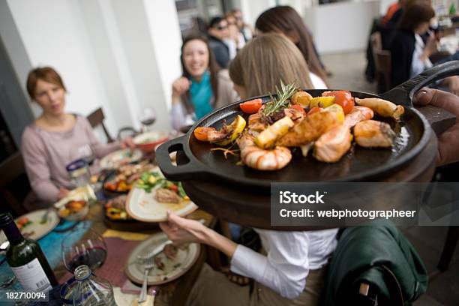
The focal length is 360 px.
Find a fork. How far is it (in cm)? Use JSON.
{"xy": [145, 277], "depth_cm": 86.1}
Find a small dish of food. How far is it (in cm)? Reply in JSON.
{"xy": [162, 260], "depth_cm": 94.1}
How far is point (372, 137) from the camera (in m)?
0.513
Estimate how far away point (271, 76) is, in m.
1.018
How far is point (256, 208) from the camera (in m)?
0.456
